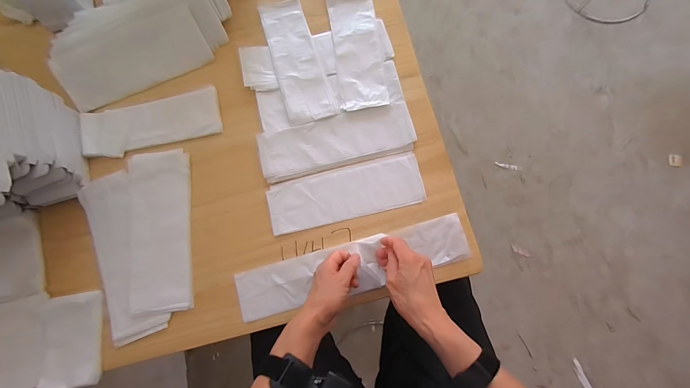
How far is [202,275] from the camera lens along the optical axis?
1.552 ft

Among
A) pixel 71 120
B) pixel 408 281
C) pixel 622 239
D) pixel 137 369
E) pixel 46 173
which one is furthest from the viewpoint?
pixel 622 239

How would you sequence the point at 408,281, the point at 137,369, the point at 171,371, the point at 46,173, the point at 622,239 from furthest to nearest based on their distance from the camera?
the point at 622,239 > the point at 171,371 > the point at 137,369 > the point at 46,173 > the point at 408,281

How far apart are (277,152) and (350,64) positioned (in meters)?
0.204

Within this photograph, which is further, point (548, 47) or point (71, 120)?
point (548, 47)

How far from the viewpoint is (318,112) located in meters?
0.515

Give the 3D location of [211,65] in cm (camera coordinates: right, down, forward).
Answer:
(-24.0, -23.0, 53.9)

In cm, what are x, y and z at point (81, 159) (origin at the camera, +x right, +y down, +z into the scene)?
(-42.6, -5.7, 48.6)

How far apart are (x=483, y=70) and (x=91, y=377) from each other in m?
1.226

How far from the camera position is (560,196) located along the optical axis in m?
0.935

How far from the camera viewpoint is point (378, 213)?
0.494 m

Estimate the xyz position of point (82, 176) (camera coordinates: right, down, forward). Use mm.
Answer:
(-419, -27, 479)

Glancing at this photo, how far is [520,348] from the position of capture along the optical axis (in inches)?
34.76

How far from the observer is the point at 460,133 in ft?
3.248

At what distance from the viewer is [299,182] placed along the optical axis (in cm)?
50.0

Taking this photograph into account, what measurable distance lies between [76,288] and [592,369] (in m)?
1.257

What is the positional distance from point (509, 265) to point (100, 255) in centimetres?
101.1

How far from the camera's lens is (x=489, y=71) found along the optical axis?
1.015m

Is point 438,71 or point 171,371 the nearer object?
point 171,371

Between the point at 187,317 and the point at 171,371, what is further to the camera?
the point at 171,371

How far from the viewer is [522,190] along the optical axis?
0.947 m

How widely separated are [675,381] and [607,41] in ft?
3.436

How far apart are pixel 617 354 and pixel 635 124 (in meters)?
0.703
